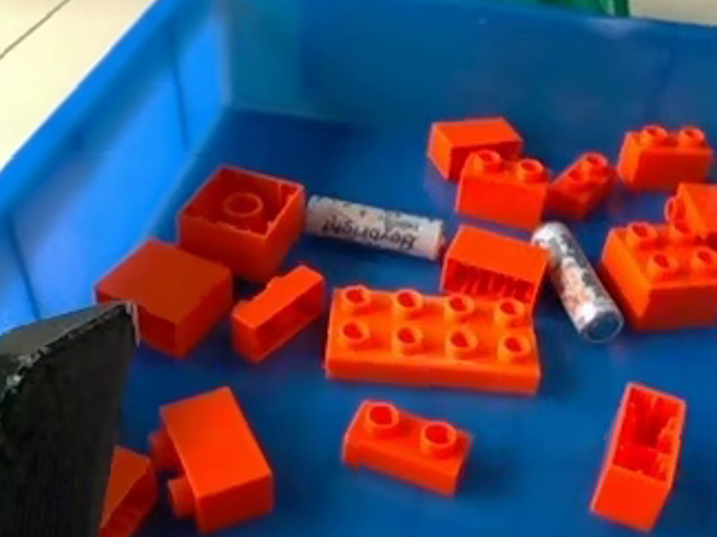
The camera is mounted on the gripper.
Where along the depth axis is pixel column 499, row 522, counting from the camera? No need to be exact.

0.21 m from the camera.

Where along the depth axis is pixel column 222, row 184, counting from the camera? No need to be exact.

0.28 m from the camera.

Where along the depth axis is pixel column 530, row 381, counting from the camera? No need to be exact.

0.24 m from the camera.

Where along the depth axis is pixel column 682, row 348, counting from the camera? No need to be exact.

0.27 m from the camera.

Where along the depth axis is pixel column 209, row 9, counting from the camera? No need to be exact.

0.33 m from the camera.

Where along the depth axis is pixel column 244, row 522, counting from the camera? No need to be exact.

0.21 m from the camera.

